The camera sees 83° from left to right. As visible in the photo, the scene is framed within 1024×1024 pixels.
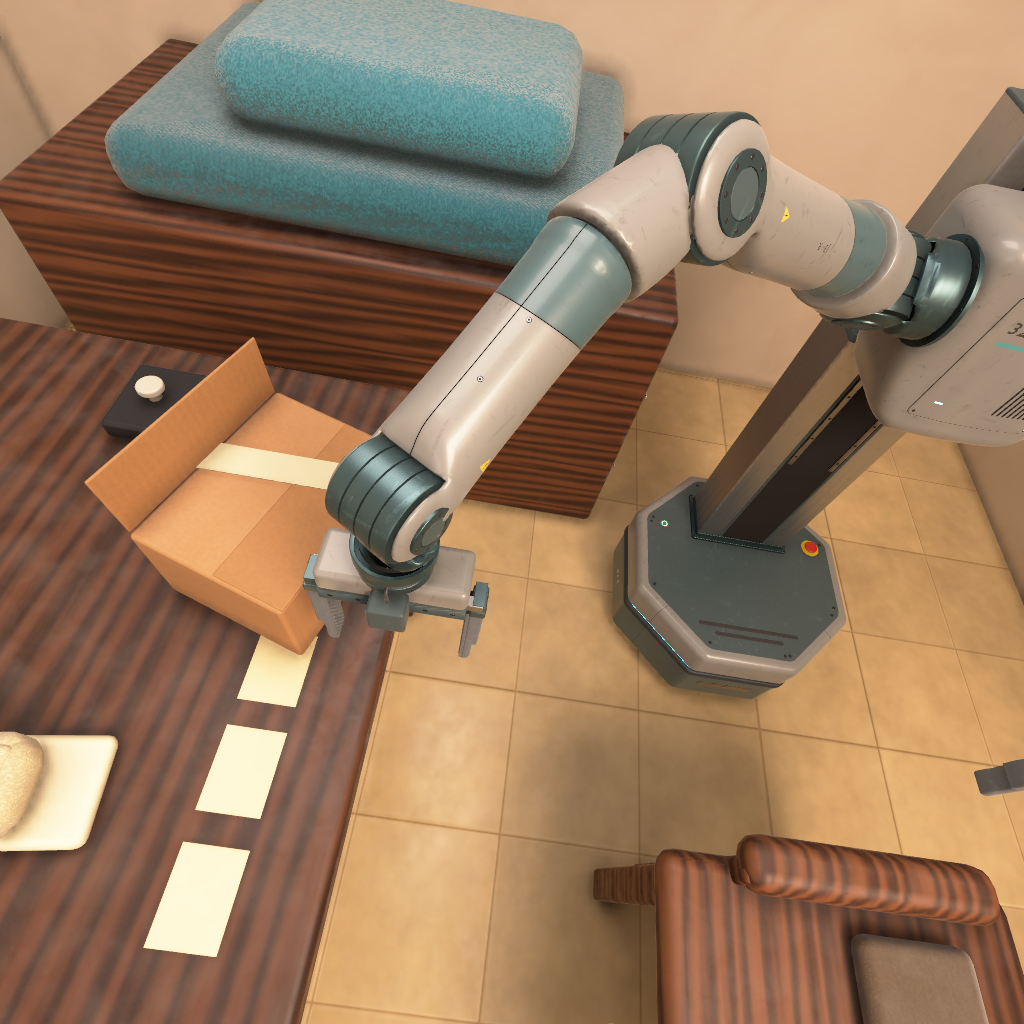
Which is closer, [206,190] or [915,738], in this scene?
[206,190]

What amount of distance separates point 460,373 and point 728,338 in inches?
78.78

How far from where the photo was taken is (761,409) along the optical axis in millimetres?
1262

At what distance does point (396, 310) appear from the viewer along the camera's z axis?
4.022 feet

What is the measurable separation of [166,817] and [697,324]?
205.7 centimetres

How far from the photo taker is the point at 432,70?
1.023 metres

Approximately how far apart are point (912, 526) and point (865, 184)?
1.111 m

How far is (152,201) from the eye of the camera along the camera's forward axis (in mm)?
1148

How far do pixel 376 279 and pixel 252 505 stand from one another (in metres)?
0.678

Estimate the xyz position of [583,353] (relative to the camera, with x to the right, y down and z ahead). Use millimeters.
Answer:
(157, -348, 1264)

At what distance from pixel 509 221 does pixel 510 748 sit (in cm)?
118.2

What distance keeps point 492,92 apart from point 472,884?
1.579 meters

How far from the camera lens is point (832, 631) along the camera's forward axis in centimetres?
142.8

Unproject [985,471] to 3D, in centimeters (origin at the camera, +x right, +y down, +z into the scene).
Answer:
(173.0, -14.8, 210.2)

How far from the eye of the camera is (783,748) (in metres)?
1.513

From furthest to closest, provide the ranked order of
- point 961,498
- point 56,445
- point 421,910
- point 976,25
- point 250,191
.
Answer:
point 961,498 → point 976,25 → point 421,910 → point 250,191 → point 56,445

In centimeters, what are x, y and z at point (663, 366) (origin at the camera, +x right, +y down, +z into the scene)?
(59.4, -57.1, 225.5)

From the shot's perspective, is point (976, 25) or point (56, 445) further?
point (976, 25)

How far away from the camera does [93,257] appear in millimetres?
1202

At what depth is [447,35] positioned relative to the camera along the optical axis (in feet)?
3.659

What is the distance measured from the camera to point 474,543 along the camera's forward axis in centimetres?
172.1

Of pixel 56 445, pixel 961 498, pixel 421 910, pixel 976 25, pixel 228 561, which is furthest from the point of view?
pixel 961 498

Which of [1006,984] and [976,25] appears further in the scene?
[976,25]
